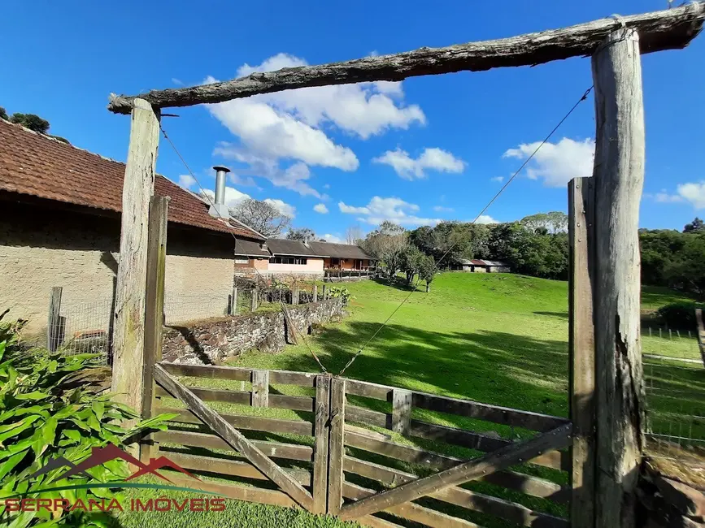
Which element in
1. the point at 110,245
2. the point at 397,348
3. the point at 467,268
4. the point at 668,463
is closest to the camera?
the point at 668,463

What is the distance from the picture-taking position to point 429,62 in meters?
2.45

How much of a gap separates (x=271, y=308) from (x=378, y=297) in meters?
15.1

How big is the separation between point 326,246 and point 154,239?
140 ft

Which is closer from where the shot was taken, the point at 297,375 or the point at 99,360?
the point at 297,375

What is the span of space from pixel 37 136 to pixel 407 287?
29762 mm

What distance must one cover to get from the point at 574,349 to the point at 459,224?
178 feet

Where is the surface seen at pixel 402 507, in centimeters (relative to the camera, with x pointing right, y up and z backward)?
(39, -192, -242)

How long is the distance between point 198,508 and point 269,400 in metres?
1.07

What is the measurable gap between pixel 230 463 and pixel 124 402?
124cm

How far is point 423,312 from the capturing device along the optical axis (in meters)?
20.1

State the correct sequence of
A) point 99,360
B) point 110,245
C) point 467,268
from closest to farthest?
point 99,360
point 110,245
point 467,268

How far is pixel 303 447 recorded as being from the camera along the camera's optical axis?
268cm

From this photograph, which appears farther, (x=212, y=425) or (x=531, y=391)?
(x=531, y=391)

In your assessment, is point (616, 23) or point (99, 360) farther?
point (99, 360)

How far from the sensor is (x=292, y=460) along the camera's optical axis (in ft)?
11.8

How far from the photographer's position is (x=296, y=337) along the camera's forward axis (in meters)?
9.96

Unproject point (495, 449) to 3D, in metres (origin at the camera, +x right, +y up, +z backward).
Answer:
(1.04, -1.35, -2.23)

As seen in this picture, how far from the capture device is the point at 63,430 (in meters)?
2.27

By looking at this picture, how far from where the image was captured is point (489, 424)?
546 centimetres

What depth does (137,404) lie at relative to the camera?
3.06 meters

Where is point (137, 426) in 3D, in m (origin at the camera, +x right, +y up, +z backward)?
(-1.86, -1.41, -2.67)

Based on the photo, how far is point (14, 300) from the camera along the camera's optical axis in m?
5.09
